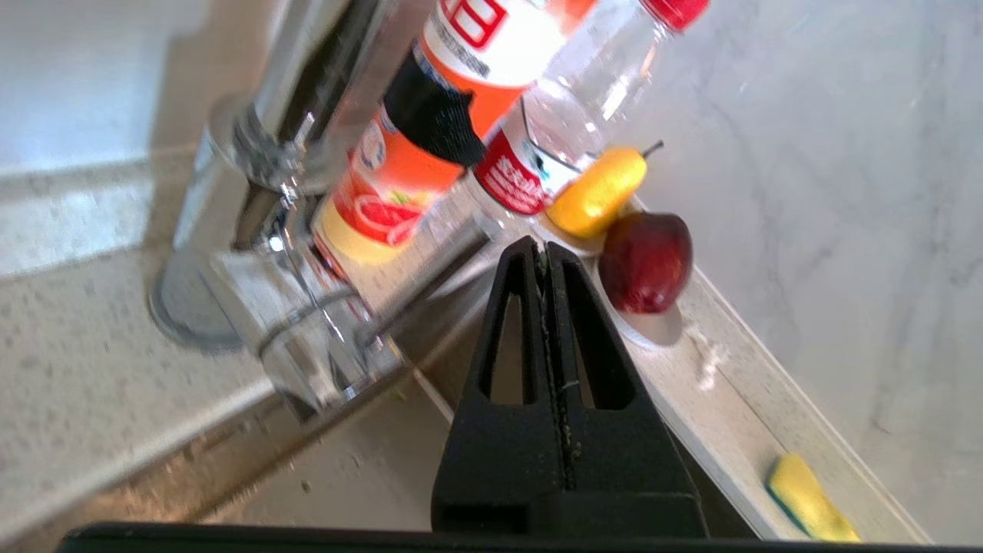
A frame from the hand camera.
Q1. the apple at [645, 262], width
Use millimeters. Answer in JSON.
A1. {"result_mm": 74}

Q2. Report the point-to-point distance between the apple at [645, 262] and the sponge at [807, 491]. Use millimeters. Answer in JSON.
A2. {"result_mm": 232}

